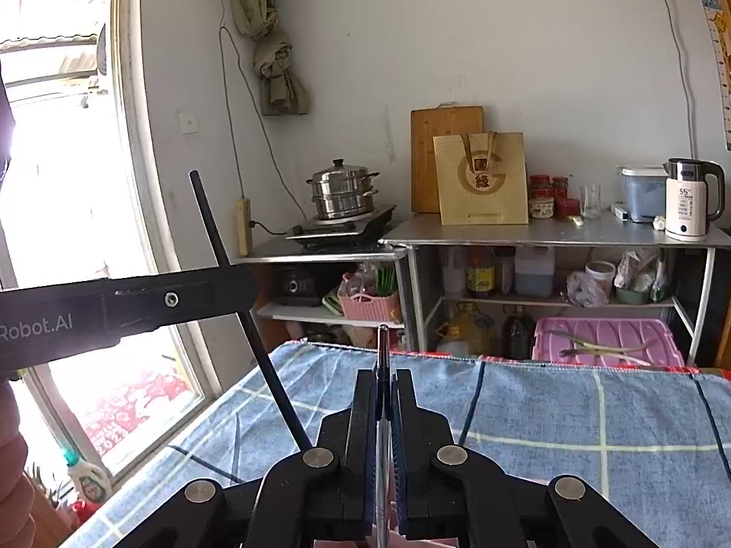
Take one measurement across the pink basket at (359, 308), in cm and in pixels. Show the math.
Actual span ≈ 22.0 cm
Edge pixels: (342, 309), (401, 308)
Apparent span = √((401 − 342)² + (309 − 308)²) = 59 px
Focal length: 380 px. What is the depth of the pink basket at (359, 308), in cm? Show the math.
Distance = focal length × actual span ÷ apparent span = 380 × 22.0 ÷ 59 = 141.7 cm
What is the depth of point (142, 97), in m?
1.019
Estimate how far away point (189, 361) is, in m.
1.383
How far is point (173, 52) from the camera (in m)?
1.061
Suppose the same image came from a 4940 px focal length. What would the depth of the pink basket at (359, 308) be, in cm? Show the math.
Distance = focal length × actual span ÷ apparent span = 4940 × 22.0 ÷ 59 = 1842.0 cm
